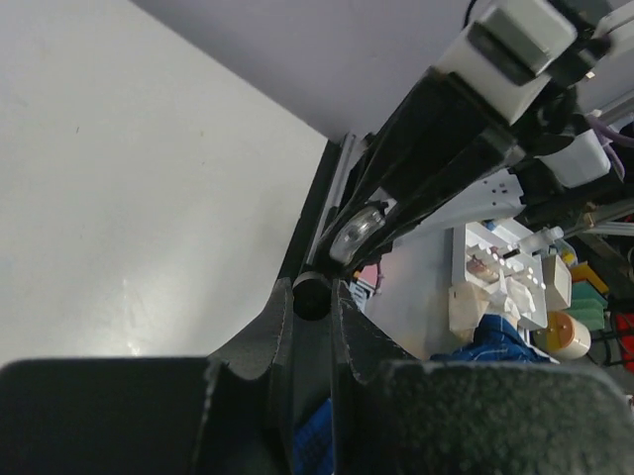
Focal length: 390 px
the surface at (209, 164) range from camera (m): 0.624
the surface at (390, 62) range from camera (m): 0.702
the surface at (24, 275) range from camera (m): 0.431
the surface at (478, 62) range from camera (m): 0.217
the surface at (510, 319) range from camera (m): 0.754
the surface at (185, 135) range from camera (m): 0.622
